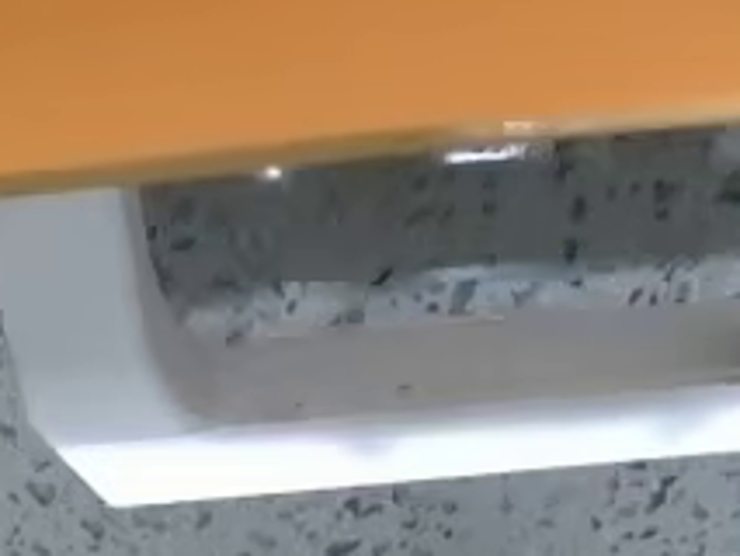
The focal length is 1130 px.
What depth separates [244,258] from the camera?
5.78 inches

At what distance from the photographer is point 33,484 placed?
0.160 m

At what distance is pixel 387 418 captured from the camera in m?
0.132

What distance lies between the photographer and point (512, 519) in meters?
0.175

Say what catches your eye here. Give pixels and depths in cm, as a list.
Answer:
- handle (564, 404): 13.4 cm

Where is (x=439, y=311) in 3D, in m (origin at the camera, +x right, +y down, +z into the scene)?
(0.009, 0.005, 0.155)

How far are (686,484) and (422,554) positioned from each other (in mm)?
42

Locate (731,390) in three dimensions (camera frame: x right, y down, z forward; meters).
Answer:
(0.042, 0.013, 0.135)

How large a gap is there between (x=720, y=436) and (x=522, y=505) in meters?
0.042

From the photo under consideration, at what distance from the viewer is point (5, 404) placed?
6.03 inches

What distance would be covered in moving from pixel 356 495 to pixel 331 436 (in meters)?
0.039

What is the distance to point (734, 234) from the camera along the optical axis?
0.507 feet

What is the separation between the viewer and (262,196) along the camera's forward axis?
143 millimetres

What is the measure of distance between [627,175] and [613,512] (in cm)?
5.7

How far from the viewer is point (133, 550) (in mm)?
169
